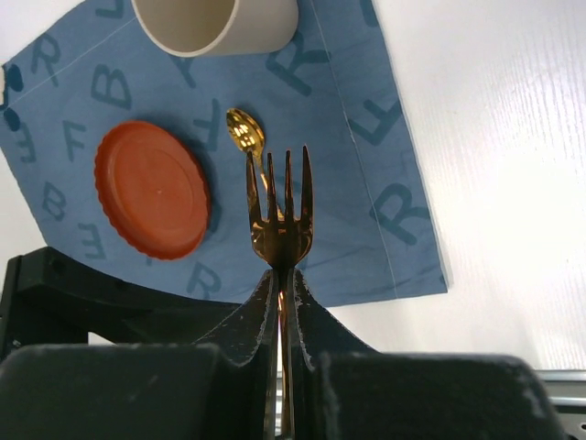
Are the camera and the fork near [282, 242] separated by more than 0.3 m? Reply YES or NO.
NO
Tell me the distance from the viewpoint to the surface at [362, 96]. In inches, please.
12.7 in
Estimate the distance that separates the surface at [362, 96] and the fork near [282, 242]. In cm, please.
23.3 cm
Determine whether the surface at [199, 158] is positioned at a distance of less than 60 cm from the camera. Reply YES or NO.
YES
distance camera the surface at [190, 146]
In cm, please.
40.7 cm
